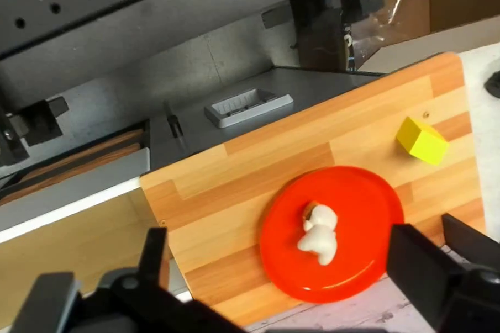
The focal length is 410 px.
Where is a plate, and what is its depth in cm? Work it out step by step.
Pixel: (364, 218)
Edges: (302, 301), (352, 167)
Apparent size = √((352 - 302)² + (301 - 167)²) = 143 px
True size ≈ 18.7 cm
Depth = focal length · true size / apparent size = 410 · 18.7 / 143 = 53.6 cm
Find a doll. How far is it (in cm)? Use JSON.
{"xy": [320, 235], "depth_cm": 49.6}
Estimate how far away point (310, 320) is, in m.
0.553
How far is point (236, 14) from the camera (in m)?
0.310
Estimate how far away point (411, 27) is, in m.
0.834
